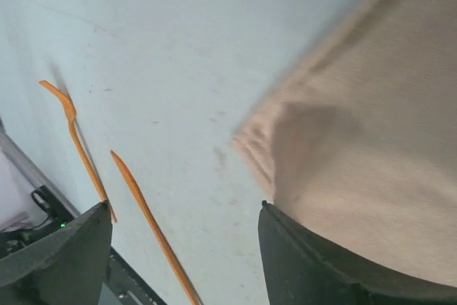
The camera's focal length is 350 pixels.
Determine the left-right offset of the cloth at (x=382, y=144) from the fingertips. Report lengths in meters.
0.080 m to the right.

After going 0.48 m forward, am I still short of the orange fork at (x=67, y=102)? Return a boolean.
False

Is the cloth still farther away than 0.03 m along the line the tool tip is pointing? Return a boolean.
False

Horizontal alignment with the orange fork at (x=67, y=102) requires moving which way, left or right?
Left.

